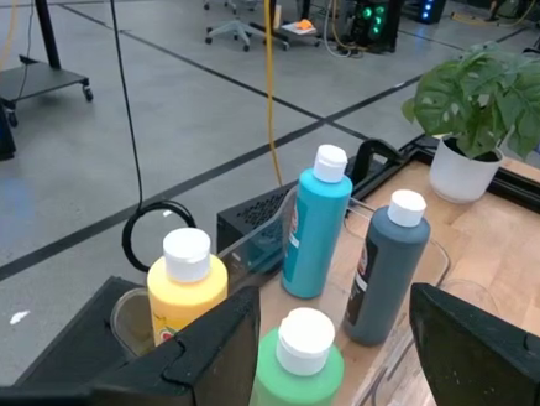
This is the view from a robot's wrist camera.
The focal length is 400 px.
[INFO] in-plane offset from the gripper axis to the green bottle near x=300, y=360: Left 0.3 in / down 2.9 in.
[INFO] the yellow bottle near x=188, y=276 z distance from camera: 9.3 in.
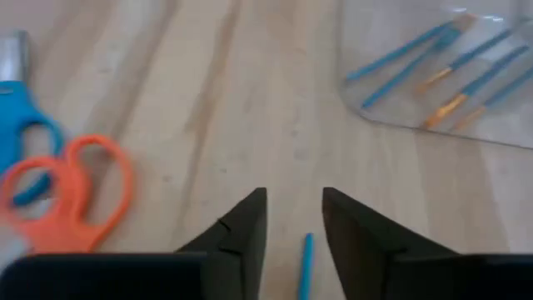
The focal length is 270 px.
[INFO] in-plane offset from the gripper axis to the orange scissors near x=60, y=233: Left 4.3 in / down 1.0 in.
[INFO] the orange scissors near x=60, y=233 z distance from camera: 5.0 in.
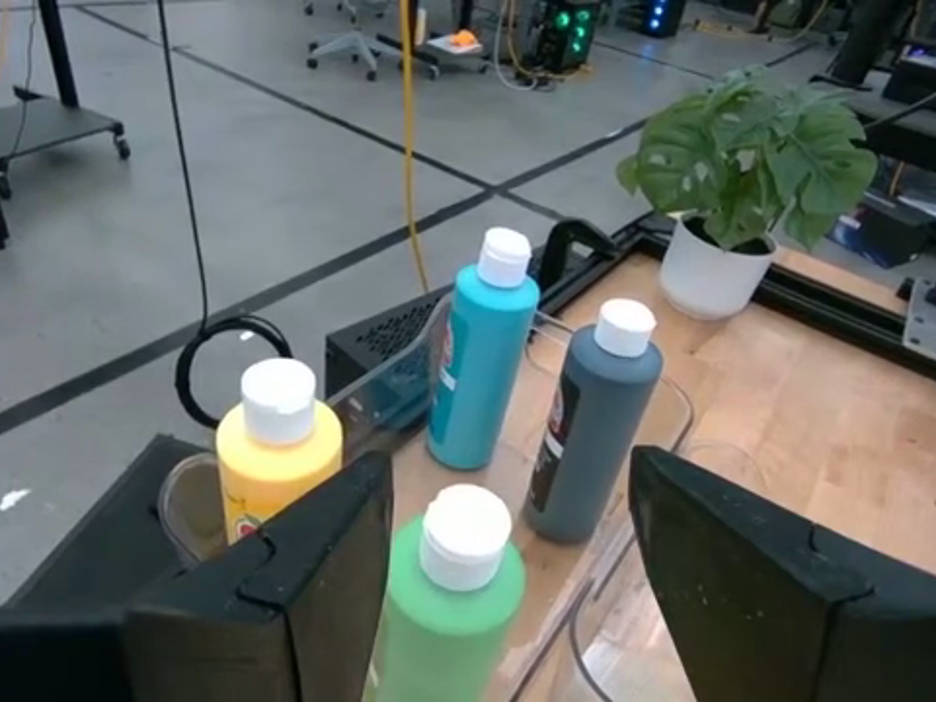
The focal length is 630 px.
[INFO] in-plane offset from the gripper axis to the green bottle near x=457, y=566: Left 0.3 in / down 2.8 in.
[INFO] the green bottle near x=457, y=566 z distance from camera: 7.6 in.
